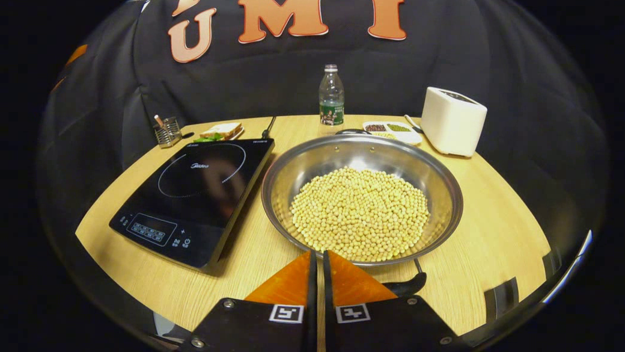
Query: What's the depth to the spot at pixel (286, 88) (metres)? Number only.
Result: 0.688
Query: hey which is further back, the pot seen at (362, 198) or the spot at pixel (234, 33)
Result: spot at pixel (234, 33)
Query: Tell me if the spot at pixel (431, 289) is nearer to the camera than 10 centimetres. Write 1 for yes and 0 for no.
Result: 0
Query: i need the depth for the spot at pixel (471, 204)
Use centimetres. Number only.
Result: 25.5
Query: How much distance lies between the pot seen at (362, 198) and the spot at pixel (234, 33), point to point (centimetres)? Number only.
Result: 79.0
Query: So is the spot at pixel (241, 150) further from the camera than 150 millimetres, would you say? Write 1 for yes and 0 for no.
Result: 1
